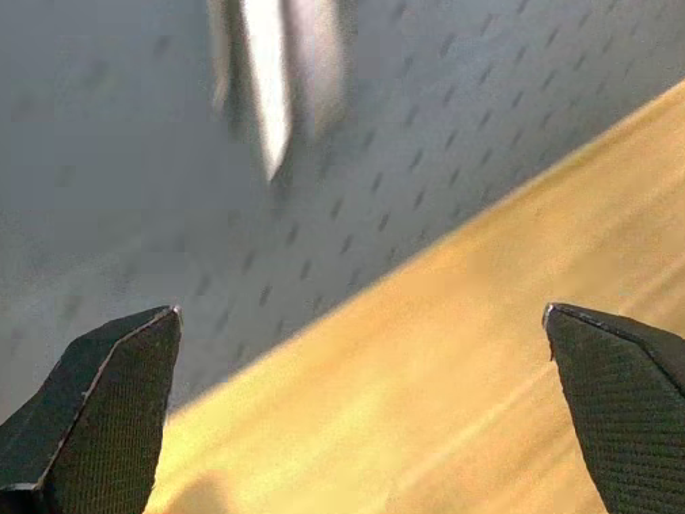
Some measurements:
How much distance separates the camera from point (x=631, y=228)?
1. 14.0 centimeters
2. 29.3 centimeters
2. 29.3 centimeters

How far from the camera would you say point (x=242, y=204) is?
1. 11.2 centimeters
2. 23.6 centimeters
2. 23.6 centimeters

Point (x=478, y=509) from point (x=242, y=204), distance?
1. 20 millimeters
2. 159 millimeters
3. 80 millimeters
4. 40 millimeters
2. 159 millimeters

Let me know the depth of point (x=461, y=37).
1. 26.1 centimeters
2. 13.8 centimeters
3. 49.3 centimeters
1. 26.1 centimeters

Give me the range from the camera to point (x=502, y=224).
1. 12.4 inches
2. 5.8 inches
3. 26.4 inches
1. 12.4 inches

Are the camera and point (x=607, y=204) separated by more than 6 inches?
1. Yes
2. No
1. Yes

